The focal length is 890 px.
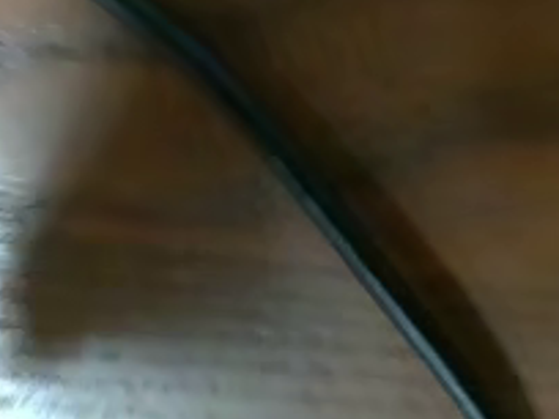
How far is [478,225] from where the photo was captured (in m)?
0.11

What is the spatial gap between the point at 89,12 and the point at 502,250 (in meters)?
0.06

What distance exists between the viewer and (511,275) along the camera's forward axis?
110mm

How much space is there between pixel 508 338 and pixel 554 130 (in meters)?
0.03

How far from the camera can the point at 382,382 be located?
0.379 ft

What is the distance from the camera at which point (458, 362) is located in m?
0.11

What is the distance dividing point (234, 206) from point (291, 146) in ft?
0.03

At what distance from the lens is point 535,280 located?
0.360ft

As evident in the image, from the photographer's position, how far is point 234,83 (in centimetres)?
10.4

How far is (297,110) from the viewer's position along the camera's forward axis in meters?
0.10

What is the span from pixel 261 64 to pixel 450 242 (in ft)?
0.10

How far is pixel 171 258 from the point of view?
0.11 metres

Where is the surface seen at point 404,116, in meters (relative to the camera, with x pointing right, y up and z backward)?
(0.014, 0.011, -0.104)

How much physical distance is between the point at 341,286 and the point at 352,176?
0.047 ft

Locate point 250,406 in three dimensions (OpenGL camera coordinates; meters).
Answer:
(-0.004, -0.026, -0.118)

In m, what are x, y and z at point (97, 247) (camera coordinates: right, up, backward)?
(-0.023, -0.005, -0.112)

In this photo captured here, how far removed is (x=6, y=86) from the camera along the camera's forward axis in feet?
0.35
